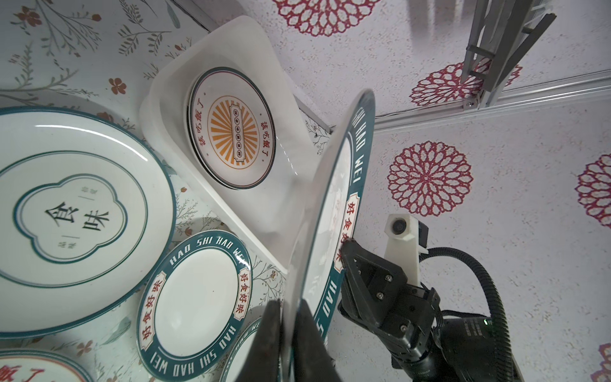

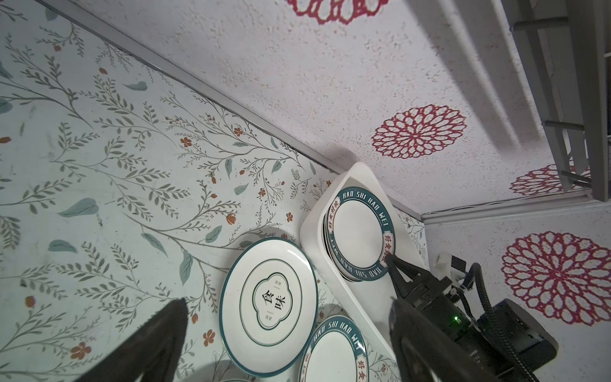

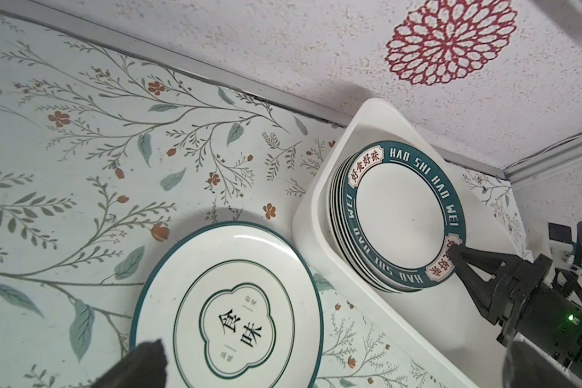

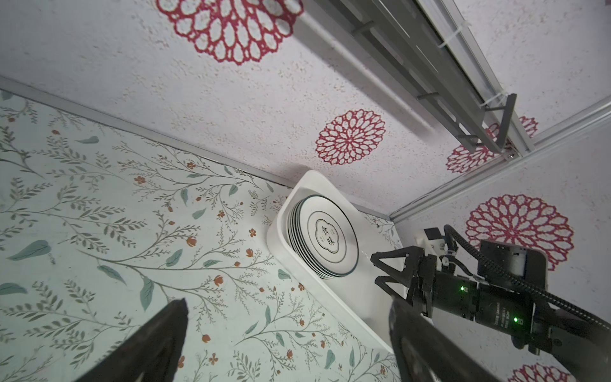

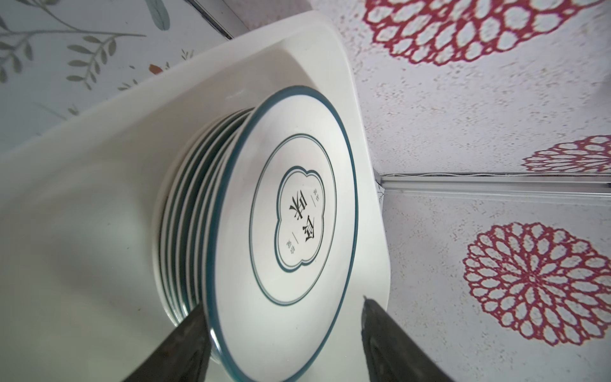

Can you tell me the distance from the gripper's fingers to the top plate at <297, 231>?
69 mm
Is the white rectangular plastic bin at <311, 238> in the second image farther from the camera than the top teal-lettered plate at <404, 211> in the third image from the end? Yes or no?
no
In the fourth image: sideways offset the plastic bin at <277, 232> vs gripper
left: 24 mm
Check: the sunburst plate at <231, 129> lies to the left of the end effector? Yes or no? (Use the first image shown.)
yes
